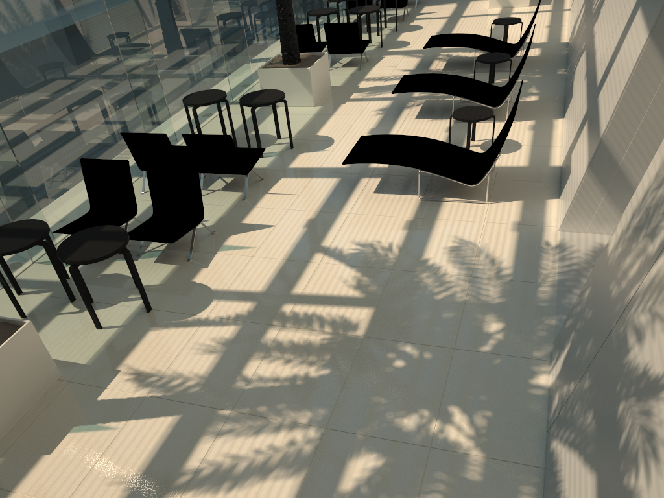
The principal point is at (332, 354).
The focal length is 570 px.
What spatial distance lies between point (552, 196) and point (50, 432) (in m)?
6.01

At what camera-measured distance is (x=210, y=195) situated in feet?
25.6

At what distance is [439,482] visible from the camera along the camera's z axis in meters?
3.95

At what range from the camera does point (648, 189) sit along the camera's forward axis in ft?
11.7

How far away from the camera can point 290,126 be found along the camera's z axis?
31.2 feet

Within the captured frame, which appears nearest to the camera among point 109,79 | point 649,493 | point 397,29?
point 649,493

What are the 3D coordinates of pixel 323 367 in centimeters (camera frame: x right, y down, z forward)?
(-7, 12, 495)

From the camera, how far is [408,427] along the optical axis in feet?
14.3

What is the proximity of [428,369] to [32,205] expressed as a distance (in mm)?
4701

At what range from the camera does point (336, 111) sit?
9.85 m

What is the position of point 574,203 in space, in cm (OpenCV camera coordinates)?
(257, -159, 599)

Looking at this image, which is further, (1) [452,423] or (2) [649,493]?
(1) [452,423]

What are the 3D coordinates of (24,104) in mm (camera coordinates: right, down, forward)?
(-3498, -2849, 6440)

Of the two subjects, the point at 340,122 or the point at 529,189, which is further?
the point at 340,122

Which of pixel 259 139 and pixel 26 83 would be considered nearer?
pixel 26 83

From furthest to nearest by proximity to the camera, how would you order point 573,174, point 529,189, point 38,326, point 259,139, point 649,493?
1. point 259,139
2. point 529,189
3. point 573,174
4. point 38,326
5. point 649,493

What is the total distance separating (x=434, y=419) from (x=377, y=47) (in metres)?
11.2

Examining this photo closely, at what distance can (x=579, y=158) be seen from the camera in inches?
248

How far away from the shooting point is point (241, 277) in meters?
6.17

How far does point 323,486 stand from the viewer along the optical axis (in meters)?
4.02

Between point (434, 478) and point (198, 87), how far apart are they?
8402 mm

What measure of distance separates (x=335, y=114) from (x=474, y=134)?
269cm

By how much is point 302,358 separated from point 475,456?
5.83 feet
